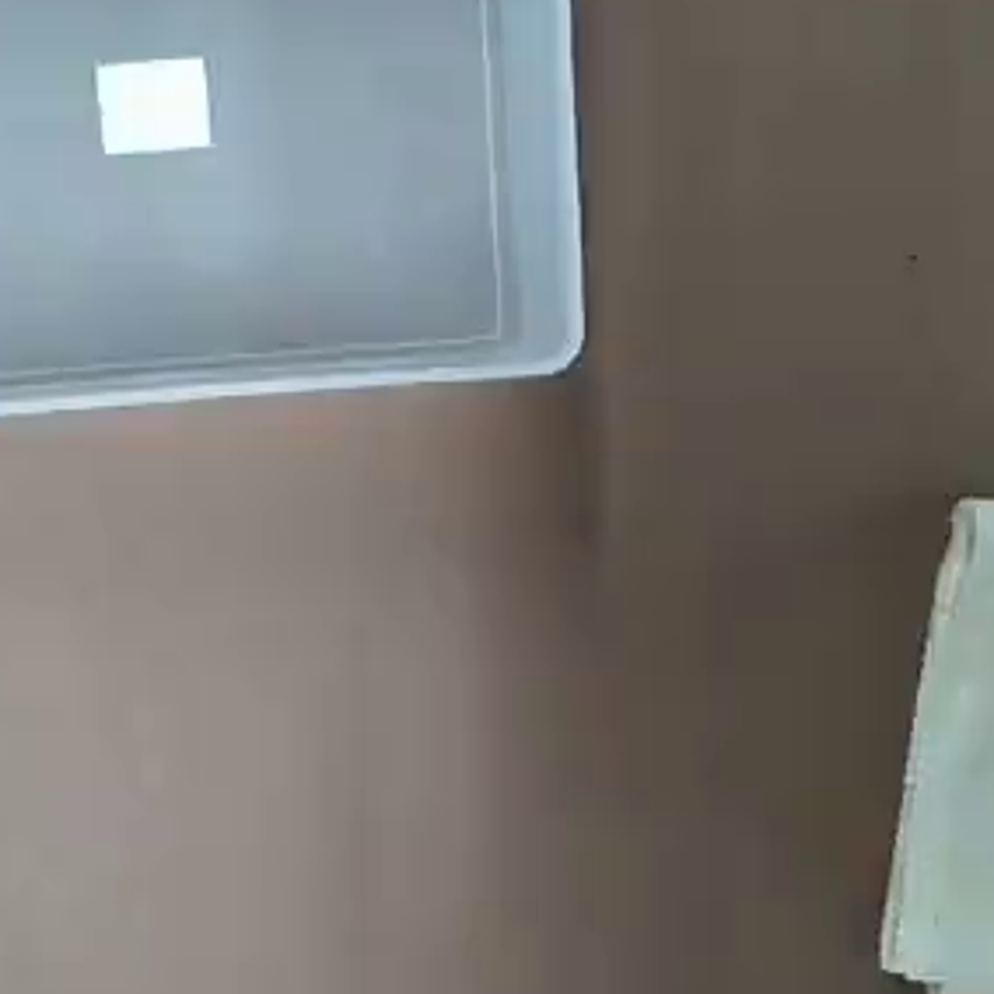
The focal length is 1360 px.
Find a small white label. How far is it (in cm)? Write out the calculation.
Position in the image: (152, 96)
Edge pixels: (99, 112), (207, 101)
Span in pixels = sqrt((207 - 99)^2 + (112 - 101)^2) = 109 px
Physical span ≈ 4.6 cm
Depth = focal length * physical span / span in pixels = 1360 * 4.6 / 109 = 57.4 cm
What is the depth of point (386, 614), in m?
0.608
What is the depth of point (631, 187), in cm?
57.8
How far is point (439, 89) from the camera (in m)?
0.569
